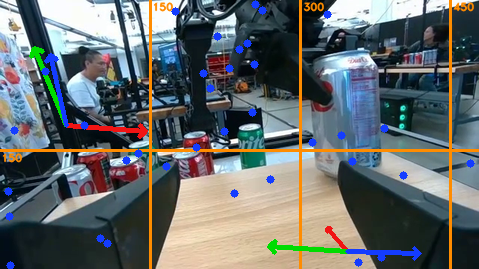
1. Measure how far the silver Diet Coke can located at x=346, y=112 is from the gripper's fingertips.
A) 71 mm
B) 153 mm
B
